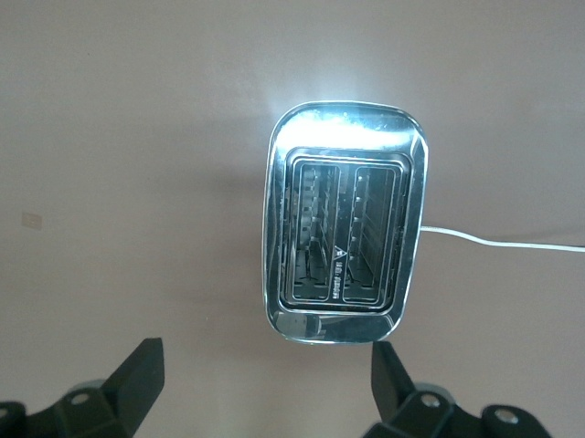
Point to a toaster. Answer: [343, 233]
